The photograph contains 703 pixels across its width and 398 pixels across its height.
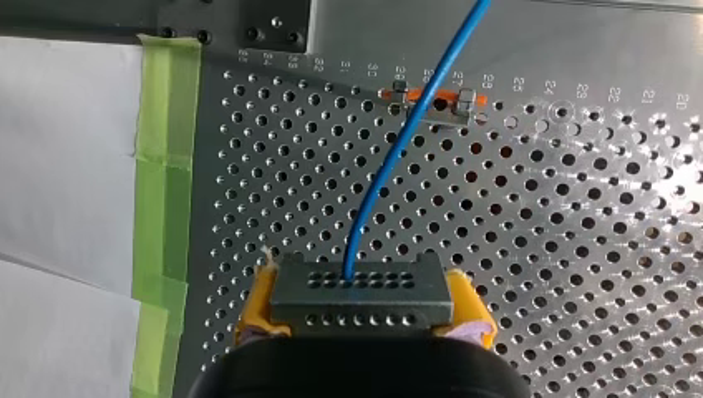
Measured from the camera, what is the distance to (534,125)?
13.27 inches

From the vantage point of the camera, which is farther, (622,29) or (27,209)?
(27,209)

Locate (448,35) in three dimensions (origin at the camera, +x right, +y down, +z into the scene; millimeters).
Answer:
(65, -121, 341)

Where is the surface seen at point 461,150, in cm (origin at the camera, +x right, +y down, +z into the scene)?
(7.6, -4.4, 35.0)

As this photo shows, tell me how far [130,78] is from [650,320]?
425 millimetres

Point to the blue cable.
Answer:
(392, 158)

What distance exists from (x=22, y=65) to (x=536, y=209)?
433mm

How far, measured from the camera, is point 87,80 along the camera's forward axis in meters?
0.411

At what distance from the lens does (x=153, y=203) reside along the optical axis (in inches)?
16.21

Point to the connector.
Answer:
[360,287]

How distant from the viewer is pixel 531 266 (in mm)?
351

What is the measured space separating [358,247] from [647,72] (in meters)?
0.224

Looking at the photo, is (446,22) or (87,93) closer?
(446,22)

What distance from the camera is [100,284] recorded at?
438 mm

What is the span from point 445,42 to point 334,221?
0.150 meters

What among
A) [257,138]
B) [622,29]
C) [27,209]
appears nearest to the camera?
[622,29]

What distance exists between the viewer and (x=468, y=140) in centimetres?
34.8

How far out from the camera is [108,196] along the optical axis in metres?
0.421

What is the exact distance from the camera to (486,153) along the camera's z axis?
0.347 metres
